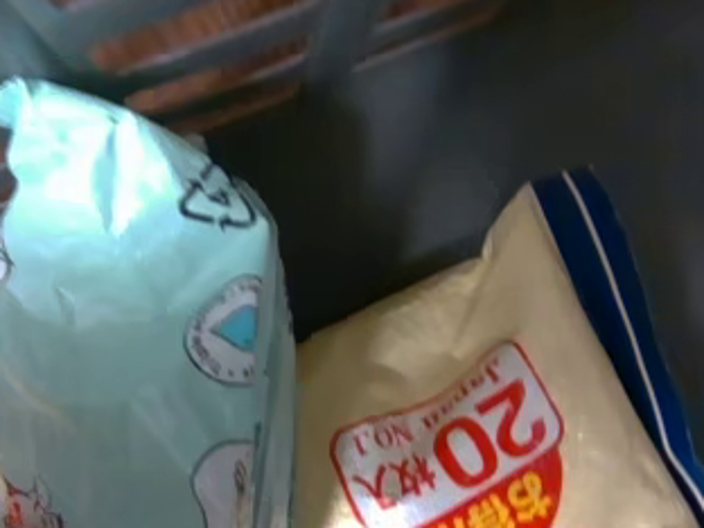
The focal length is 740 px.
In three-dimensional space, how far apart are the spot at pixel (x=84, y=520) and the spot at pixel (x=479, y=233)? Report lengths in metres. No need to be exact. ~0.10 metres
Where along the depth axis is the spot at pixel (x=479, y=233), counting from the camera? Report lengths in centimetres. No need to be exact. ~16 centimetres
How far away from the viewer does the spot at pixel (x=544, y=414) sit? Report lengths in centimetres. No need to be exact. ~13 centimetres
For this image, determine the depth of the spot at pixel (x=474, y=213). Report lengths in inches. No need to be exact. ~6 inches
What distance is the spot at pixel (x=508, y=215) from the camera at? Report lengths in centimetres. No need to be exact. ~15 centimetres
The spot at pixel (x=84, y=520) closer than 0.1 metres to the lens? yes
